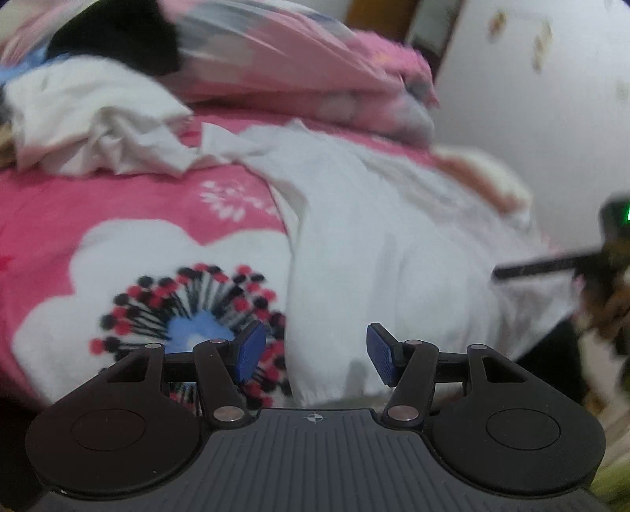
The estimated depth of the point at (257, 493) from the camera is 38 mm.
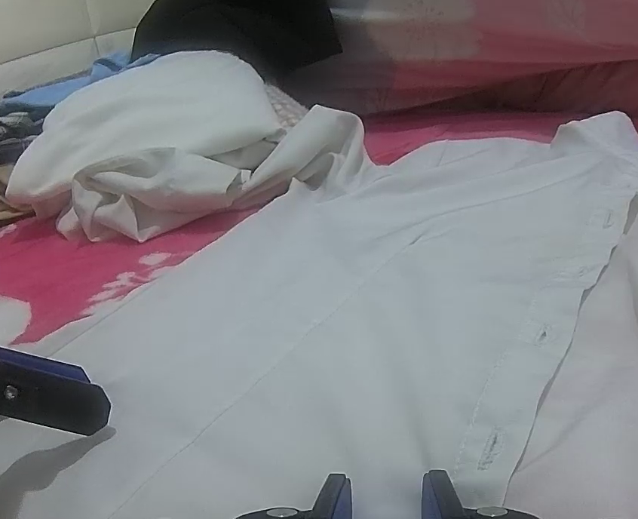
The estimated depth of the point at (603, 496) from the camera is 132 mm.
